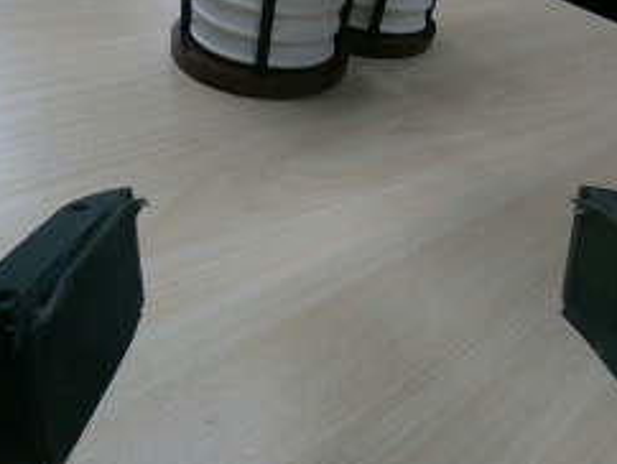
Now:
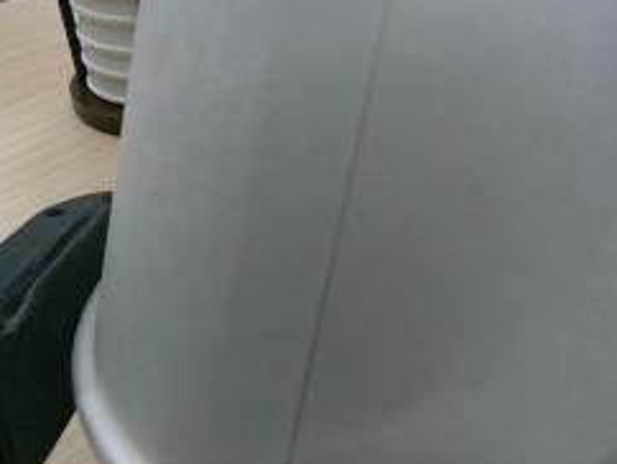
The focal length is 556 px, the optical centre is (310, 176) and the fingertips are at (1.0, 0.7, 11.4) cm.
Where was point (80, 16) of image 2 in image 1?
out of view
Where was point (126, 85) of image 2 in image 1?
[240, 41]
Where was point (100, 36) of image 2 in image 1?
out of view
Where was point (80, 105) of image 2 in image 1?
[179, 50]
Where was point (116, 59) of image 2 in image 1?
[233, 12]
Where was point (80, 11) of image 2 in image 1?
out of view
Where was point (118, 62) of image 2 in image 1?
[235, 15]
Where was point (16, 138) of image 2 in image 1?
[110, 71]
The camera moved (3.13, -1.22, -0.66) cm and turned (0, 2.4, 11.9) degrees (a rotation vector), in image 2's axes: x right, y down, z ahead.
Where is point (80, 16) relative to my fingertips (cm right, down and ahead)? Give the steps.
Same point in image 1: out of view, so can't triangulate
Estimated depth ≈ 28.9 cm
Right of the camera ≈ -12.1 cm
Down from the camera ≈ -8.4 cm
From the fingertips = (right, down, depth) - fingertips = (-12.1, -8.4, 28.9) - (1.0, 0.7, 11.4) = (-13.1, -9.1, 17.5) cm
Is that point where the fingertips would close? no
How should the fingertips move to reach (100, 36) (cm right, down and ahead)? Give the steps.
Same point in image 1: out of view, so can't triangulate
Estimated depth ≈ 28.4 cm
Right of the camera = (x - centre x) · depth / focal length = (100 - 310) · 28.4 / 556 = -10.7 cm
Down from the camera = (y - centre y) · depth / focal length = (36 - 176) · 28.4 / 556 = -7.2 cm
From the fingertips = (right, down, depth) - fingertips = (-10.7, -7.2, 28.4) - (1.0, 0.7, 11.4) = (-11.7, -7.9, 17.0) cm
Is that point where the fingertips would close? no
